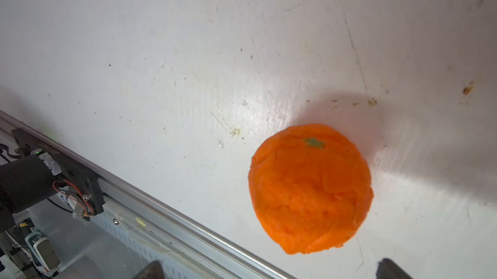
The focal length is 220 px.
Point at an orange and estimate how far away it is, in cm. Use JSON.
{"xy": [308, 176], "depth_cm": 10.0}
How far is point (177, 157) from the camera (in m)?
0.21
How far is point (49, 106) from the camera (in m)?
0.28
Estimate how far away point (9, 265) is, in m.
0.88
